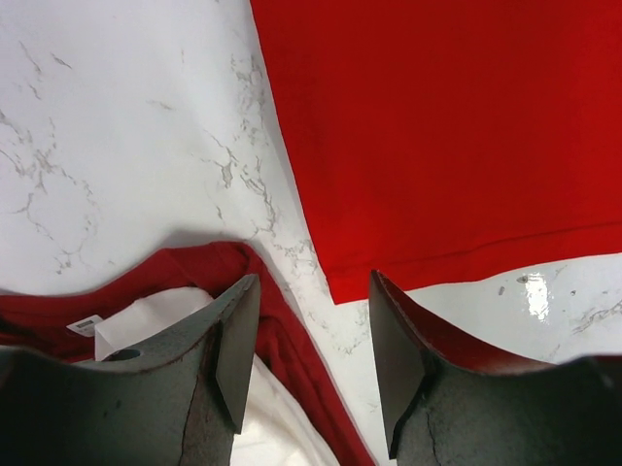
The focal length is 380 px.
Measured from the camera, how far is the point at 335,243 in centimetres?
19.1

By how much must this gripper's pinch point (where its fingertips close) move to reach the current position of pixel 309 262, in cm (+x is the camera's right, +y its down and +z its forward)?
(-0.2, -0.4, 5.2)

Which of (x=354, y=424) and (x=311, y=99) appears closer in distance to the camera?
(x=311, y=99)

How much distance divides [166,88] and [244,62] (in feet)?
0.12

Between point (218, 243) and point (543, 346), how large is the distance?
7.45 inches

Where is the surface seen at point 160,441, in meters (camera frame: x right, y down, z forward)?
(-0.026, 0.034, 0.062)

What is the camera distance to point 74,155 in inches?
7.22

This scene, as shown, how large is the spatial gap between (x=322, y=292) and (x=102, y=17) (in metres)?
0.16

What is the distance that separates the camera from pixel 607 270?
0.609ft

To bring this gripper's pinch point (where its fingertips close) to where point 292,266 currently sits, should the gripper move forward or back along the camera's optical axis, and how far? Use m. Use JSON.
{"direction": "forward", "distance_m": 0.054}

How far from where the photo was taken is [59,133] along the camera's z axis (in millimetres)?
178

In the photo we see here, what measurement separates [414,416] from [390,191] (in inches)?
4.46

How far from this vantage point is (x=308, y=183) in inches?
6.95

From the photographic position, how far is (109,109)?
0.17 meters

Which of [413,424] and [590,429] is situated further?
[413,424]

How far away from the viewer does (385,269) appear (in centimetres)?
19.7

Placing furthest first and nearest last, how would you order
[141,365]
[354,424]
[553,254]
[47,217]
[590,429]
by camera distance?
[354,424], [47,217], [553,254], [141,365], [590,429]

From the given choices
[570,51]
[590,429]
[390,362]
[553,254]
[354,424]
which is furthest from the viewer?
[354,424]

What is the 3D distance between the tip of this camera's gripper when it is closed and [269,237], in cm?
5.4

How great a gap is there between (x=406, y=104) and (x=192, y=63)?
0.295ft

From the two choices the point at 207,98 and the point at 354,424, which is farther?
the point at 354,424

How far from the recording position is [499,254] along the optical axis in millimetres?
186

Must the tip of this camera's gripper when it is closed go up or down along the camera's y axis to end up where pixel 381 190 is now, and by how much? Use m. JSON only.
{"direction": "up", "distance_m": 0.039}

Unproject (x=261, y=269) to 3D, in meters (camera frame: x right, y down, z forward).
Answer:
(-0.028, 0.018, 0.195)

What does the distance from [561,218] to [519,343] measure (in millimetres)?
80

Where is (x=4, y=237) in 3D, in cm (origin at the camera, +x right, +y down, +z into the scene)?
(-17.7, 0.2, 21.3)

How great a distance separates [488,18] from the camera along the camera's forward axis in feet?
0.45
